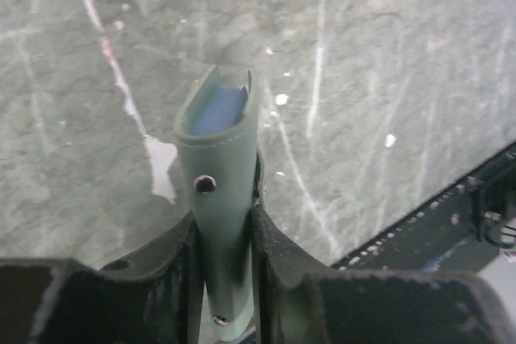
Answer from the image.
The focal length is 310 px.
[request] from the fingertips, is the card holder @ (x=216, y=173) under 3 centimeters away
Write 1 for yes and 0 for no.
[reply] 0
